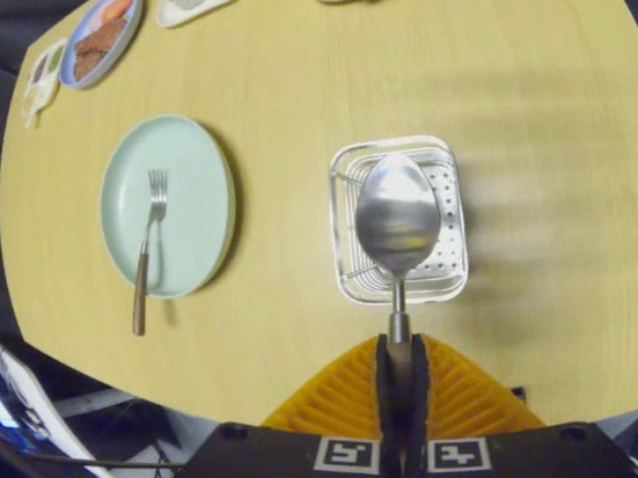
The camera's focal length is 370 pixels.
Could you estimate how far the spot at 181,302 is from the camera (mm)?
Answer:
399 millimetres or so.
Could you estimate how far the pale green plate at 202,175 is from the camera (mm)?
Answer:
374 millimetres or so.
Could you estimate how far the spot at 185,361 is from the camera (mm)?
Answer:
408 millimetres or so.
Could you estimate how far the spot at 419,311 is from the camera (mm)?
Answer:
302 millimetres or so.
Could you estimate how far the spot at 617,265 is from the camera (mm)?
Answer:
242 millimetres or so.
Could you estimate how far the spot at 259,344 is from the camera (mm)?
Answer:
364 millimetres or so.
